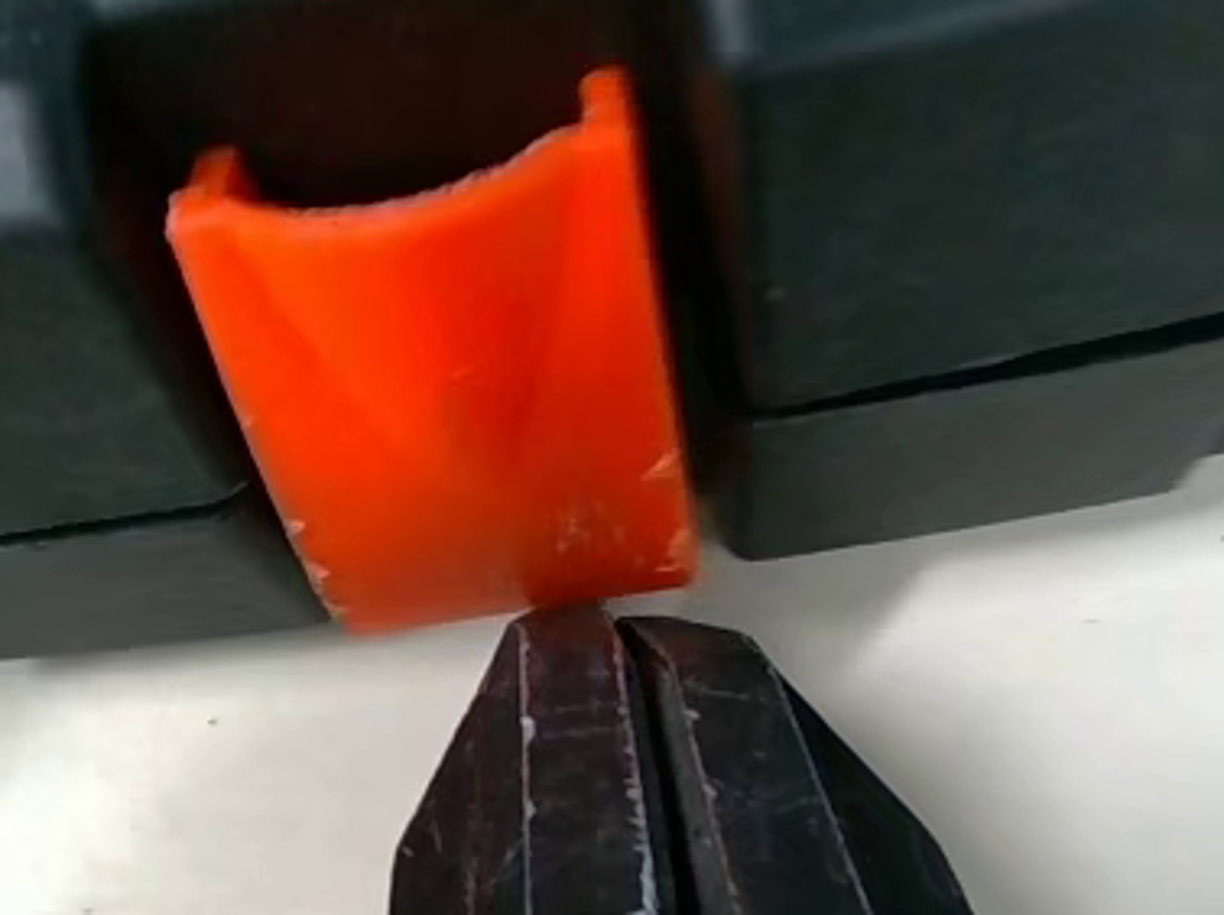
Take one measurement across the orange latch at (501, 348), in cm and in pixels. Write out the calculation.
Actual size ≈ 2.7 cm
Edges: (226, 391), (663, 324)
Size in pixels = sqrt((663 - 226)^2 + (391 - 324)^2) = 442 px
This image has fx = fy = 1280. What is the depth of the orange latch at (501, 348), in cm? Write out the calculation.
Distance = focal length * actual size / size in pixels = 1280 * 2.7 / 442 = 7.8 cm
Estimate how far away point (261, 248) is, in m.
0.070
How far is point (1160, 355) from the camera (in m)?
0.082
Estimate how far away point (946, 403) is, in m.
0.084
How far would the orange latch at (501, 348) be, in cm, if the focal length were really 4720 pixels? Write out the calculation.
Distance = focal length * actual size / size in pixels = 4720 * 2.7 / 442 = 28.8 cm
